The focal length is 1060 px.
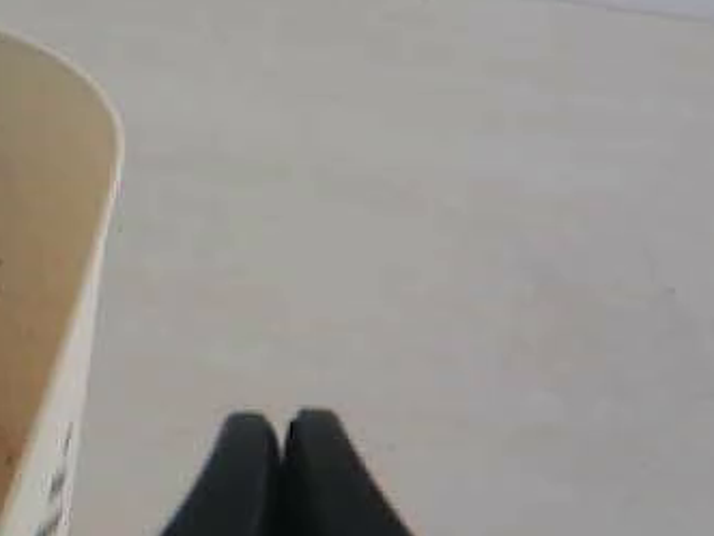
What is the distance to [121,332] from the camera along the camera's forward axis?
35.7cm

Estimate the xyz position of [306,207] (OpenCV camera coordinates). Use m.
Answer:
(-0.021, -0.025, 0.429)

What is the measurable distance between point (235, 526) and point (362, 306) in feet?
0.976

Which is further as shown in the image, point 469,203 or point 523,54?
point 523,54

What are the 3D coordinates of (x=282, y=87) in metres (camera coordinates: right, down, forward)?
(-0.035, -0.086, 0.500)

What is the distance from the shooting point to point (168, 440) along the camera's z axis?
0.326 metres

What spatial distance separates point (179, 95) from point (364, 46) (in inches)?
4.50

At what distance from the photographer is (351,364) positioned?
14.31 inches

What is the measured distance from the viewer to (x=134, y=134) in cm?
45.0

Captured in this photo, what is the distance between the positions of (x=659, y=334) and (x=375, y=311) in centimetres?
10.7

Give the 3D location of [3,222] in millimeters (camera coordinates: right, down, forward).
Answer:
(-91, -12, 267)

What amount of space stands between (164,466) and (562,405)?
0.136m

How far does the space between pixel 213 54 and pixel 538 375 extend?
0.788ft

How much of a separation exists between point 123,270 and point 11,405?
0.089 meters

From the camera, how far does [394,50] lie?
1.798 feet

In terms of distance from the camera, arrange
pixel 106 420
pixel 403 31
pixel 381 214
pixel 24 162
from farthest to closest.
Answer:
pixel 403 31 > pixel 381 214 > pixel 106 420 > pixel 24 162

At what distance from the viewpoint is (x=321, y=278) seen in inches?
15.60

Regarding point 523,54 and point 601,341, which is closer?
point 601,341

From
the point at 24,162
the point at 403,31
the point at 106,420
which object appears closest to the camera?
the point at 24,162

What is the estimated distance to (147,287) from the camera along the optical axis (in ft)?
1.234

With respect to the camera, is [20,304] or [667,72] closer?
[20,304]

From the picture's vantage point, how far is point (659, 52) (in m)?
0.596

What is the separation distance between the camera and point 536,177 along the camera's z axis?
18.69 inches
